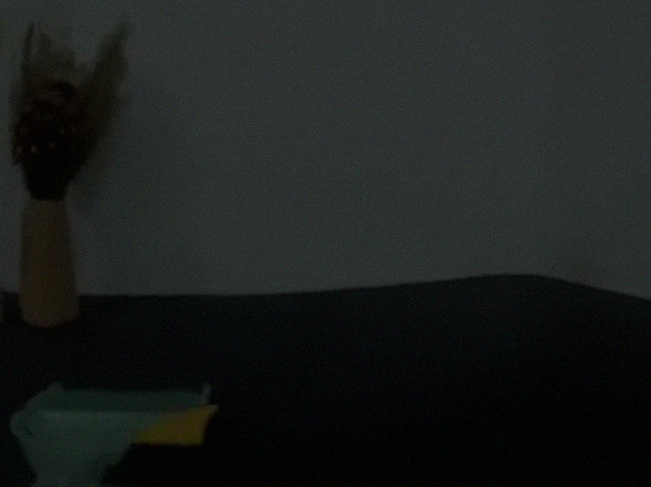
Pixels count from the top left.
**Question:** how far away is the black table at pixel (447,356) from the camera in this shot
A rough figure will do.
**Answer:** That's 39 cm.

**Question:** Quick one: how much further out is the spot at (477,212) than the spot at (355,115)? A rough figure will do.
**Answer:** Around 12 cm, I think.

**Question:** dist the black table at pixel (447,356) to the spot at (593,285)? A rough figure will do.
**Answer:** Close to 54 cm.

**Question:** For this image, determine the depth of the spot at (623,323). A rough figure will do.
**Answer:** About 45 cm.

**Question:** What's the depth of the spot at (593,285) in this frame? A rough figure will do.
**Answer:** I'd say 70 cm.

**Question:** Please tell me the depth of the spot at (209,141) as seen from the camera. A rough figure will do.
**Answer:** 57 cm or so.

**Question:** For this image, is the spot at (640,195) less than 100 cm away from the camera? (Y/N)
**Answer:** Y.

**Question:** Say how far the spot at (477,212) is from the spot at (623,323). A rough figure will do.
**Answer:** ~39 cm

